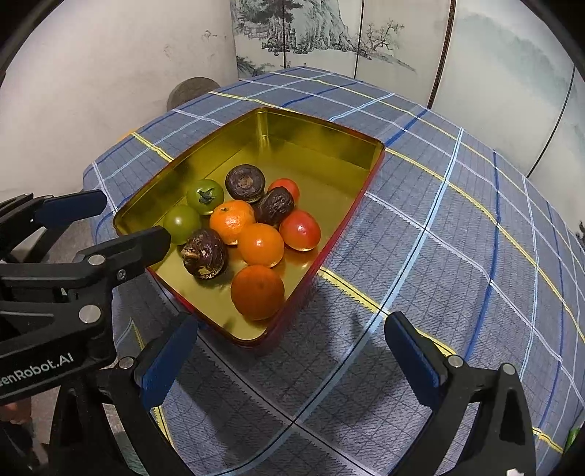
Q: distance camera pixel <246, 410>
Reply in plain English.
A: Pixel <246, 410> sits about 12.5 centimeters away.
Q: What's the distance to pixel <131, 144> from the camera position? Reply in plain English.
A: It's 32.4 centimeters away.
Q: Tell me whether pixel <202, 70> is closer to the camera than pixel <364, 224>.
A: no
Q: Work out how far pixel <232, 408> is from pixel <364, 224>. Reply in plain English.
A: My estimate is 19.7 centimeters.
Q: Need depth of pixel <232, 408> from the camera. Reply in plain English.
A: It's 12.6 centimeters away.
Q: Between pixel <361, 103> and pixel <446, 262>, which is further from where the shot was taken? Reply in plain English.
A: Pixel <361, 103> is further away.
